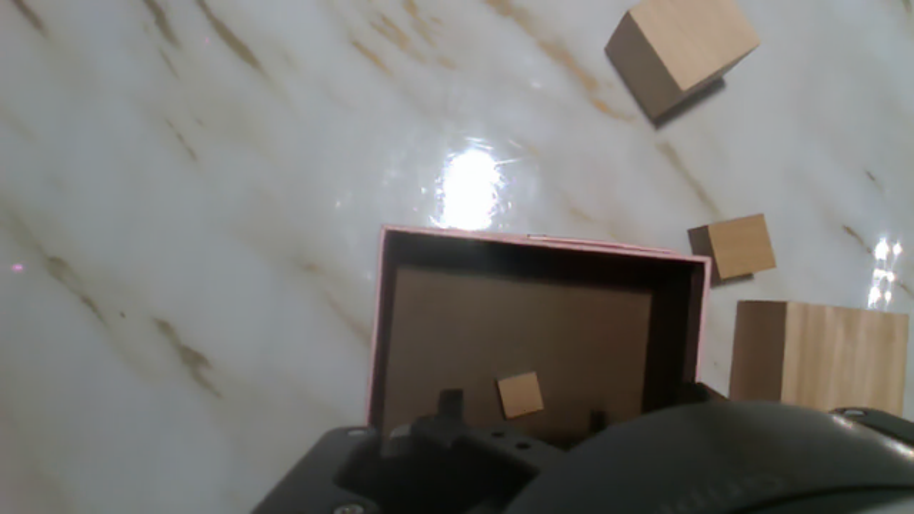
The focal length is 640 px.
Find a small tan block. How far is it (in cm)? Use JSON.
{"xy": [519, 387], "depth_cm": 34.8}
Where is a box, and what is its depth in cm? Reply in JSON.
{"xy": [576, 311], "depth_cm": 35.7}
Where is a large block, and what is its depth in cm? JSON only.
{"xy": [820, 354], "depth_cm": 30.5}
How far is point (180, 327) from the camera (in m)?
0.356
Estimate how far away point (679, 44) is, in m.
0.322
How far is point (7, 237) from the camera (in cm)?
35.7
